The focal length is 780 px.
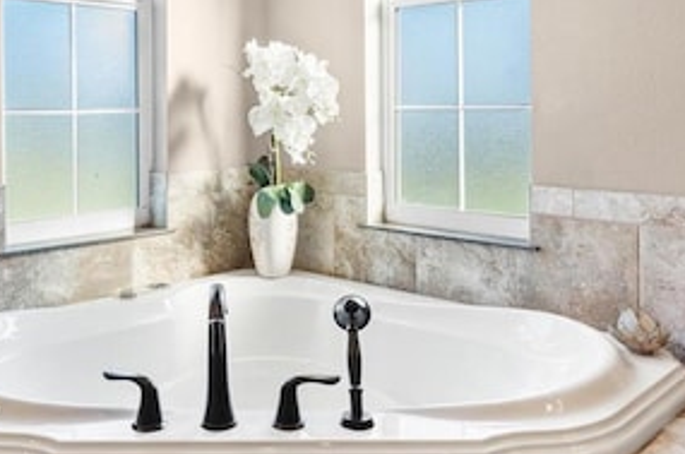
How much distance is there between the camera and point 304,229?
3.17 metres

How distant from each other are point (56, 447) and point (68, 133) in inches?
57.1

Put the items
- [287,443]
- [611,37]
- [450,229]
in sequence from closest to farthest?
[287,443]
[611,37]
[450,229]

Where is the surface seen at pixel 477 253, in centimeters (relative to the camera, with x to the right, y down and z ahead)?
(44, 8, 271)

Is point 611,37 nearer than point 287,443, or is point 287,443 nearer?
point 287,443

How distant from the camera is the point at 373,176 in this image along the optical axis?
9.86 feet

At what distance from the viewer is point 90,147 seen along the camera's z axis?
2754mm

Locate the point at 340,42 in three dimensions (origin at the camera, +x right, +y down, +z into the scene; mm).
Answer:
(-10, -713, 2959)

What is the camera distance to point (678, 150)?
2.27 metres

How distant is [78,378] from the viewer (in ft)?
7.71

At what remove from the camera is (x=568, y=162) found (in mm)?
2489

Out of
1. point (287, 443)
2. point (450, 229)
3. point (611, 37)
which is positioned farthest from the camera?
point (450, 229)

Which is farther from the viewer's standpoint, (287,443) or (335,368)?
(335,368)

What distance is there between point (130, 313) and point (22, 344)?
376mm

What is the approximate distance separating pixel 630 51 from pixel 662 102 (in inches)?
6.7

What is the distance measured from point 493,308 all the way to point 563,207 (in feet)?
1.25

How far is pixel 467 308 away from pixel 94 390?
1159 millimetres

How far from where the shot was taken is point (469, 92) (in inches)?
110

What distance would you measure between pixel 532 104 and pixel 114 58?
148 centimetres

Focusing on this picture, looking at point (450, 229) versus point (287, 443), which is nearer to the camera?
point (287, 443)

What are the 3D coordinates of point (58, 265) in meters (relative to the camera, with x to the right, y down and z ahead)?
(-0.94, 0.13, 2.55)

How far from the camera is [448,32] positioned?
9.27ft

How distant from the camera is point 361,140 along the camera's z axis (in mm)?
2958
